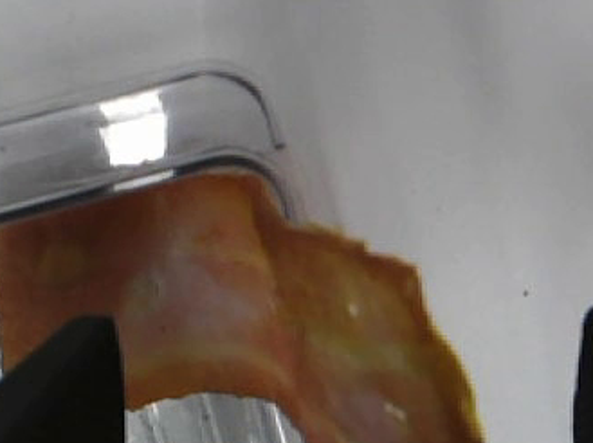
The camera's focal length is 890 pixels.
(1) What's the along-axis gap between the gripper tips and the bacon at 235,299?
Solution: Approximately 4.7 cm.
(2) Please report the left/right offset of the bacon at 235,299 from the gripper.
Solution: Left by 2.0 cm.
